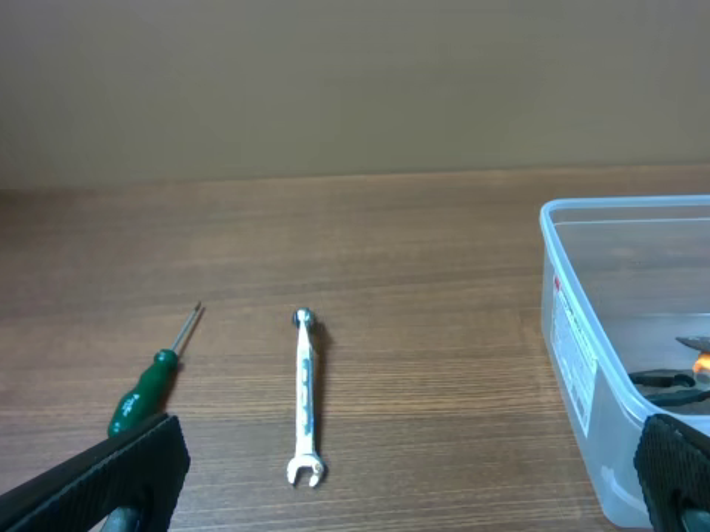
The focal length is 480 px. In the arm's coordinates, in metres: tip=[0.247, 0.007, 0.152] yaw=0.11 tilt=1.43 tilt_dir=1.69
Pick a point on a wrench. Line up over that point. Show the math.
Wrench: at (306, 458)
Going straight down, the gripper lands: below the image
Gap right in the image ≈ -0.065 m
Gap up in the image ≈ 0.103 m
Image right, in the arm's axes = (cos(yaw), sin(yaw)) = (cos(0.11), sin(0.11)) = (0.994, 0.110)
Image up, in the arm's axes = (-sin(yaw), cos(yaw)) = (-0.110, 0.994)
Move = gap right × image right + gap up × image up = -0.065 × (0.994, 0.110) + 0.103 × (-0.110, 0.994) = (-0.076, 0.095) m
Target = tip + move = (0.247, 0.007) + (-0.076, 0.095) = (0.171, 0.102) m
Distance to move = √((-0.076)² + 0.095²) = 0.122 m
Lined up to begin with (within 0.02 m)? 0.122 ≥ 0.02, so no
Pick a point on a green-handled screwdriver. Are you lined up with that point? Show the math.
Green-handled screwdriver: at (139, 404)
Going straight down, the gripper lands: below the image
Gap right in the image ≈ -0.176 m
Gap up in the image ≈ 0.137 m
Image right, in the arm's axes = (cos(yaw), sin(yaw)) = (cos(0.11), sin(0.11)) = (0.994, 0.110)
Image up, in the arm's axes = (-sin(yaw), cos(yaw)) = (-0.110, 0.994)
Move = gap right × image right + gap up × image up = -0.176 × (0.994, 0.110) + 0.137 × (-0.110, 0.994) = (-0.190, 0.117) m
Target = tip + move = (0.247, 0.007) + (-0.190, 0.117) = (0.057, 0.124) m
Distance to move = √((-0.190)² + 0.117²) = 0.223 m
Lined up (within 0.02 m)? 0.223 ≥ 0.02, so no
